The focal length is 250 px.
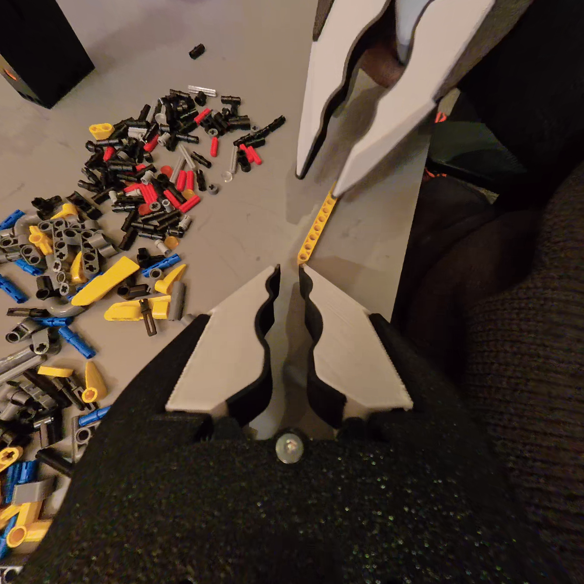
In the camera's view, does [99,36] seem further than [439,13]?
Yes

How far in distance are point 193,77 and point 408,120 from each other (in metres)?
0.196

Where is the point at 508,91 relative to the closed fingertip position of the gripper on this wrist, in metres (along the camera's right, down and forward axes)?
(0.177, -0.150, 0.048)

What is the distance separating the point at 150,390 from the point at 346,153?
0.210 metres

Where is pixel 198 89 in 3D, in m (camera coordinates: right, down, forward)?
(-0.078, -0.168, 0.204)

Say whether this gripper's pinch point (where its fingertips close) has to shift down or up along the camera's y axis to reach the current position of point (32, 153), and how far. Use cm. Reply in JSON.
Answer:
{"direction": "up", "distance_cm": 8.6}

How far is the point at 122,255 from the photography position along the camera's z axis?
161 millimetres

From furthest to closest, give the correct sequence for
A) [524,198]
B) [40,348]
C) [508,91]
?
[524,198]
[508,91]
[40,348]

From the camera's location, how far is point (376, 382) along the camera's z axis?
70mm

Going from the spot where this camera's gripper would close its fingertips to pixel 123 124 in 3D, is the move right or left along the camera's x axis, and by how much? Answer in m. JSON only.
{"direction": "left", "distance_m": 0.127}

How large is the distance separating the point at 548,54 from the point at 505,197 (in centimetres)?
14.3

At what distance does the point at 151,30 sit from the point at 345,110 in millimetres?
195

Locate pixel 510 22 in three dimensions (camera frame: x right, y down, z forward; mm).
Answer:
(94, -116, 105)

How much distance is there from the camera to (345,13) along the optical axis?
12.2 centimetres

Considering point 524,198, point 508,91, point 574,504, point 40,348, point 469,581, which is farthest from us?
point 524,198

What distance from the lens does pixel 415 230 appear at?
0.257 m

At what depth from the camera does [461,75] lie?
11.5 centimetres

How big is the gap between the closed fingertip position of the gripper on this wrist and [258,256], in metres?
0.029

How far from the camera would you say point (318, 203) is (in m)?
0.184

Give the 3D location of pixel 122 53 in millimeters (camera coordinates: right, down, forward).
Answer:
(-149, -209, 215)

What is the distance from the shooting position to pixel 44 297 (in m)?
0.141

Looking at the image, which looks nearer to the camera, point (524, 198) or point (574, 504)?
point (574, 504)

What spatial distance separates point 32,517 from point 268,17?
41.1 centimetres

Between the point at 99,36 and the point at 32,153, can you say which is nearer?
the point at 32,153

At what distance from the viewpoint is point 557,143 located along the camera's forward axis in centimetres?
20.6

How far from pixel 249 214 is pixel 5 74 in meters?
0.198

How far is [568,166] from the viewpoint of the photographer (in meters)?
0.212
